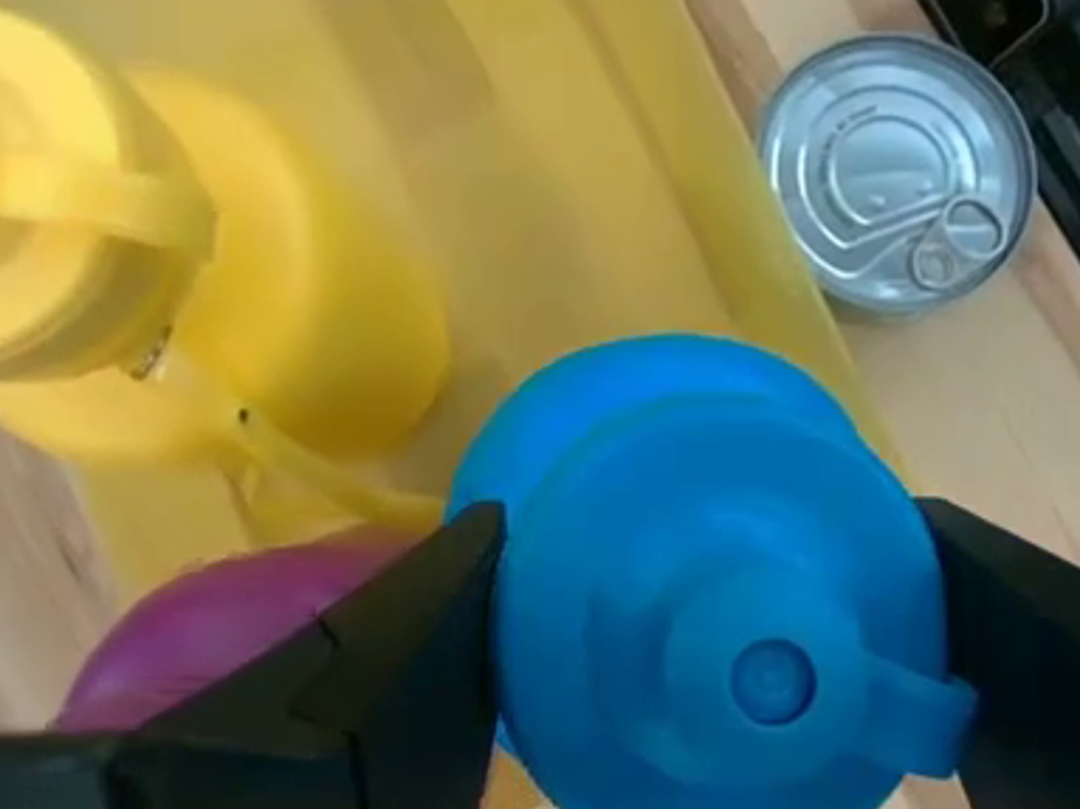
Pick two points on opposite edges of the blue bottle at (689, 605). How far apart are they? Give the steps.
True span ≈ 4.4 cm
Endpoints: (496, 658), (932, 539)
Span in the image = √((932 - 496)² + (658 - 539)²) = 452 px
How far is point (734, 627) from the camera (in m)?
0.08
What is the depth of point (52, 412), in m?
0.15
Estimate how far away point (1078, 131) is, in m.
0.29
